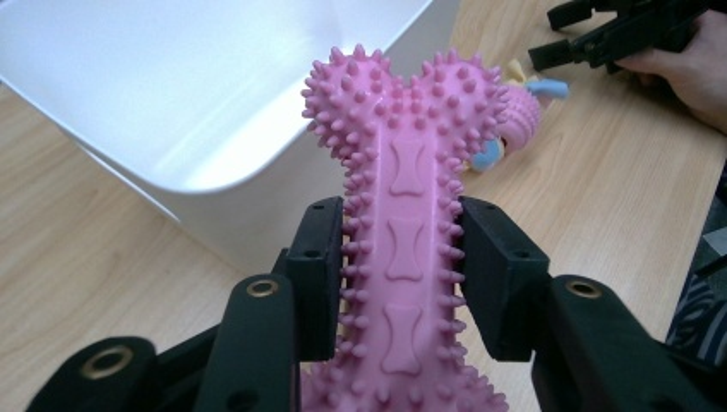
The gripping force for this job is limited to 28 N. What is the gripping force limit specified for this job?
The gripping force limit is 28 N.
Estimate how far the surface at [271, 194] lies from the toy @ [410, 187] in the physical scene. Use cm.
10.2 cm
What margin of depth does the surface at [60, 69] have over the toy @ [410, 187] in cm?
14.2 cm
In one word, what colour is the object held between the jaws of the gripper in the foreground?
Pink
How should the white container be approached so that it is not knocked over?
Slowly, without bumping its sides.
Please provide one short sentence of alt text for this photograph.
A black gripper holds a pink, studded, bone-shaped toy beside a white container on a wooden surface.
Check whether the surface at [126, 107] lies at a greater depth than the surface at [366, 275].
Yes
